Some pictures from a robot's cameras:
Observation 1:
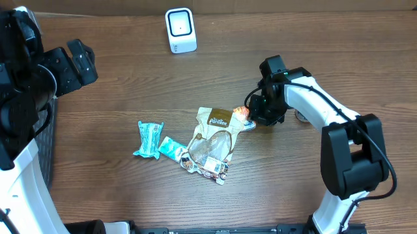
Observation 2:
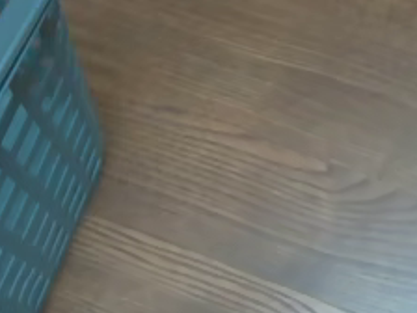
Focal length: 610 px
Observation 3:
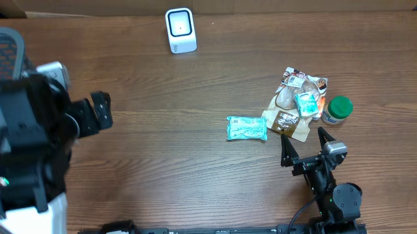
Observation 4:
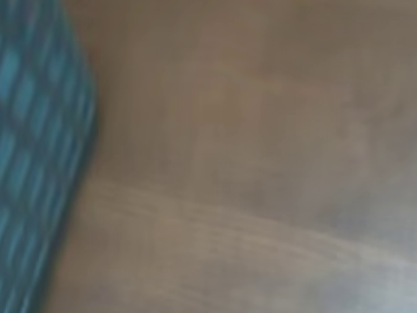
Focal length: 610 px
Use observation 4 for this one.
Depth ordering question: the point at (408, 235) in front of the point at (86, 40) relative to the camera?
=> Yep.
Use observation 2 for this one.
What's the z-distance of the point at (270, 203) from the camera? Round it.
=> Around 55 cm.
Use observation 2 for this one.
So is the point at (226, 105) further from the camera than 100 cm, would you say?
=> Nope.
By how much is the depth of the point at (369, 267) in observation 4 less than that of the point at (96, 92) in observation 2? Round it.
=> 19 cm.
